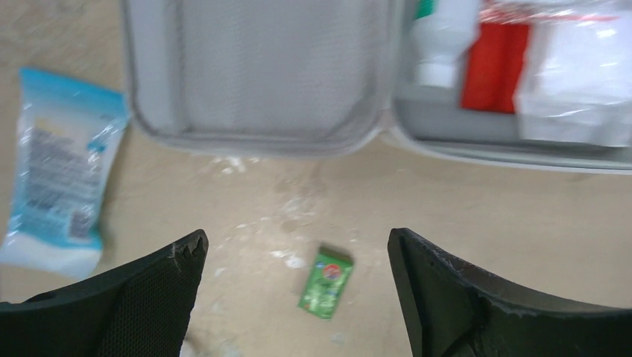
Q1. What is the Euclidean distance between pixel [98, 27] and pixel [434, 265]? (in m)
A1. ~0.320 metres

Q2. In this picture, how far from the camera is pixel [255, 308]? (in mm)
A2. ~313 millimetres

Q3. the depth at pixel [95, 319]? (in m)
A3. ~0.075 metres

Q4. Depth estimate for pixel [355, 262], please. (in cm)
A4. ~30.2 centimetres

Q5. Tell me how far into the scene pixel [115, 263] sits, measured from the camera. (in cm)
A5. ~30.7 centimetres

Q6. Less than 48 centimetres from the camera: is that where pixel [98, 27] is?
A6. Yes

